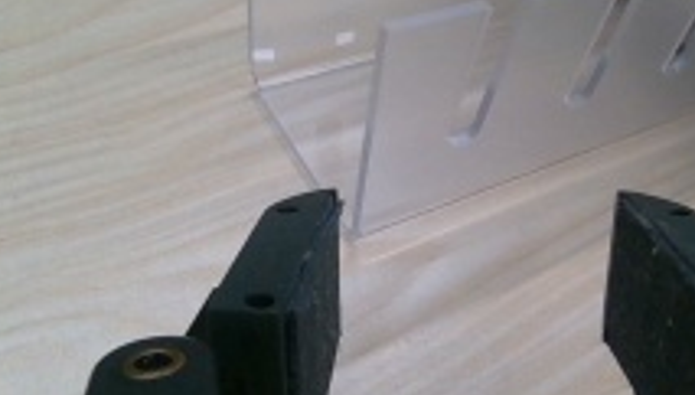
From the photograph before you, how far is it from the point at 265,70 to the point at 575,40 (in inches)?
3.80

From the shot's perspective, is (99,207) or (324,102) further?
(324,102)

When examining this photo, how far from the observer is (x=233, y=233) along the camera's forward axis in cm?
19.2

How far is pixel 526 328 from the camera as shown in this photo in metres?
0.179

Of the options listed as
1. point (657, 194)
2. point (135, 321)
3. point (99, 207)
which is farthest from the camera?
point (657, 194)

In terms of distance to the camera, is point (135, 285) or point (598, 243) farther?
point (598, 243)

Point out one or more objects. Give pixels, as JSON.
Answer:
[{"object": "stand", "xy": [507, 40]}]

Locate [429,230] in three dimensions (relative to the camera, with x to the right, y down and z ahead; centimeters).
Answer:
(2.3, 0.9, 19.8)

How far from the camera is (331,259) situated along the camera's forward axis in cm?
11.1

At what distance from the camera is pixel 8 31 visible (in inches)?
9.27

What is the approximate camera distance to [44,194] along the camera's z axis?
0.195 metres

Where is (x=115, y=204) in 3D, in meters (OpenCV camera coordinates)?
(-0.060, 0.002, 0.195)

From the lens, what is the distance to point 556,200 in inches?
8.24

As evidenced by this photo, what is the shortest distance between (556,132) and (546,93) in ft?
0.073

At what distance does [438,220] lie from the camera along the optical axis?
200 mm

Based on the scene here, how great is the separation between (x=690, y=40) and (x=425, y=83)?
0.310 feet

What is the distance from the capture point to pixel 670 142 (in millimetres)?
231

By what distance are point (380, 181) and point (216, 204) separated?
49 mm
